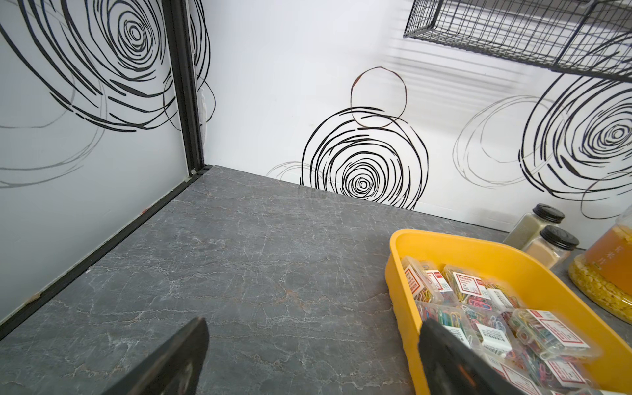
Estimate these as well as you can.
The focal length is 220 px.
The distance from the camera to the surface at <459, 71> is 434 millimetres.
The surface at <83, 303> and the surface at <401, 22> are 621 millimetres apart.
Along the camera's viewing axis, the surface at <443, 308> is 269 millimetres out.
In camera coordinates, the surface at <401, 22> has a depth of 411 millimetres.
The depth of the surface at <83, 303> is 253 millimetres.
The distance separating the surface at <459, 71> and the surface at <550, 97> is roughly 184 millimetres.
The picture puts the surface at <550, 97> at a depth of 433 millimetres.
